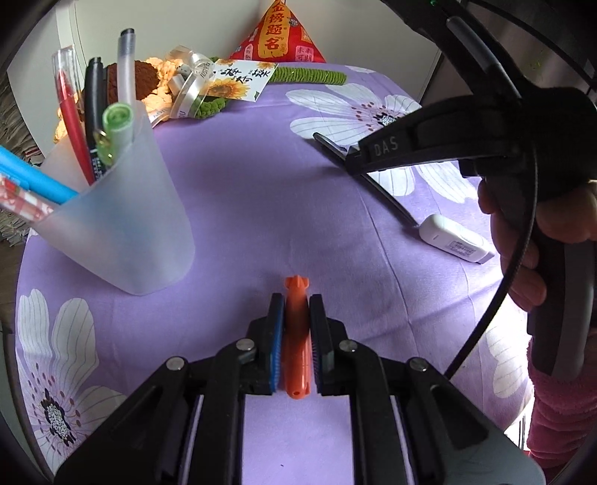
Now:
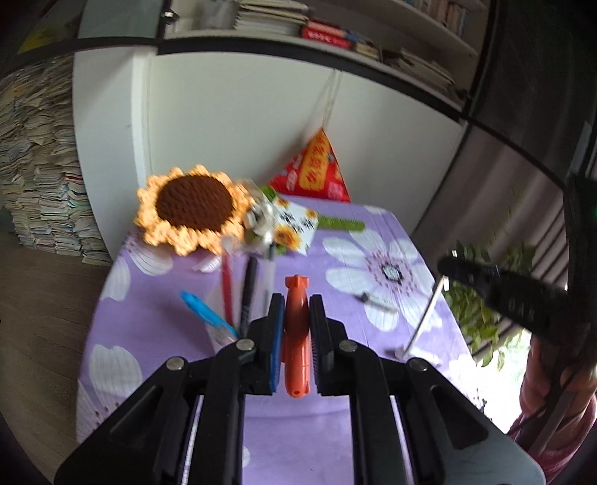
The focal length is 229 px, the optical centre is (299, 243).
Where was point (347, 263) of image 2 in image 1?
[324, 111]
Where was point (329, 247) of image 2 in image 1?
[295, 97]
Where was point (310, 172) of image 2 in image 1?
[270, 40]
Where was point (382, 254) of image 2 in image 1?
[376, 106]
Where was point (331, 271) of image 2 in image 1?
[298, 120]
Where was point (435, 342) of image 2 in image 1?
[474, 221]
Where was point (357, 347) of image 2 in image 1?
on the gripper
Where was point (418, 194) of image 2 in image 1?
[413, 71]
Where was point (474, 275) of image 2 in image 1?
moved
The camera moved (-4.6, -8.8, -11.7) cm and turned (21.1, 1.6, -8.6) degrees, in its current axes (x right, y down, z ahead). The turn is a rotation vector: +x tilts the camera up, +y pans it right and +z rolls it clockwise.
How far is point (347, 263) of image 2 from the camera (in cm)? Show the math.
Same point in image 1: (324, 111)
Lens distortion: too large to triangulate
Estimated depth ≈ 39.3 cm
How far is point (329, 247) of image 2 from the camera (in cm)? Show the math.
Same point in image 1: (295, 97)
Lens distortion: too large to triangulate
Estimated depth ≈ 41.3 cm
